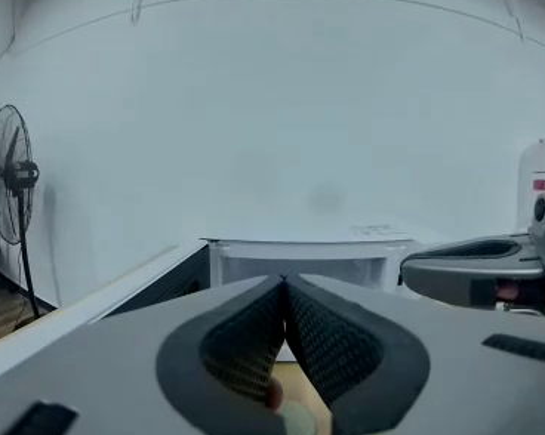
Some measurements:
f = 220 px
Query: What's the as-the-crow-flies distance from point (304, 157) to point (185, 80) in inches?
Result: 27.6 inches
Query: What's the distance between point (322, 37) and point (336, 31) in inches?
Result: 3.5 inches
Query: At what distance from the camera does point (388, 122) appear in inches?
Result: 35.3 inches
